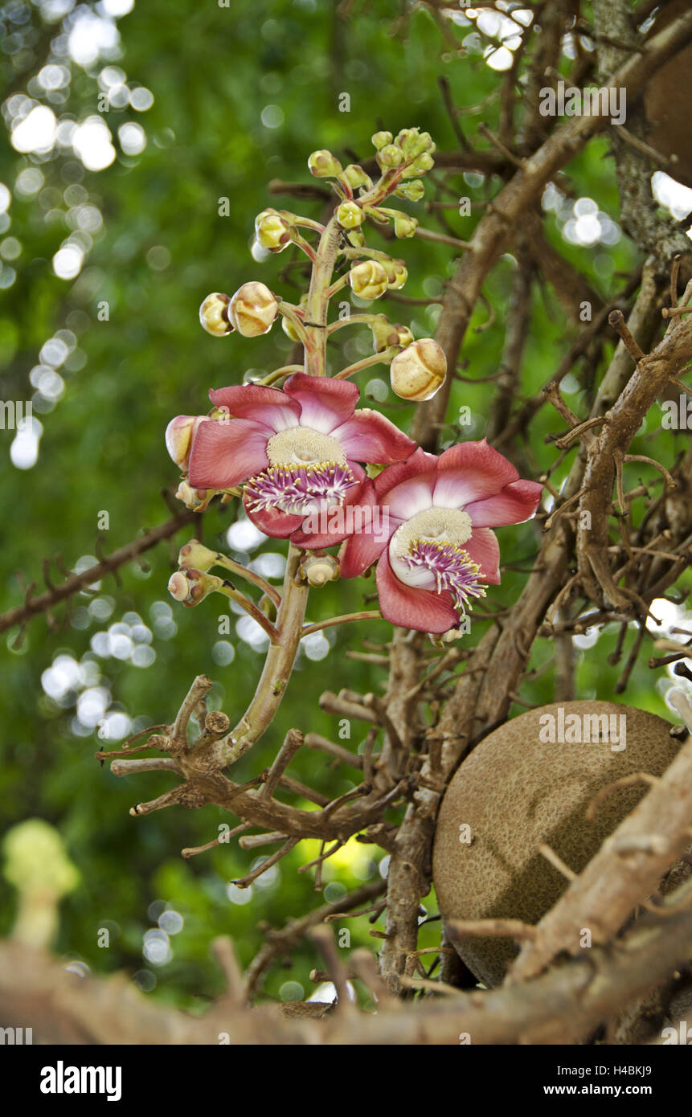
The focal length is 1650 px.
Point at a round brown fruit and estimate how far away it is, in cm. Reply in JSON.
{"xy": [534, 816], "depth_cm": 83.3}
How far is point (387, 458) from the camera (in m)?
0.809
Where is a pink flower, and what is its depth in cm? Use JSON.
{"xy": [431, 530], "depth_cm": 81.7}
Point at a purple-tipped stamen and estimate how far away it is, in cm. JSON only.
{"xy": [299, 487], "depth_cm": 78.7}
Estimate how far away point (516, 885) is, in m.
0.824
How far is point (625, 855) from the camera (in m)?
0.626
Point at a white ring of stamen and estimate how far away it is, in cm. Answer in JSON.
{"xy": [303, 448], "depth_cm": 79.6}
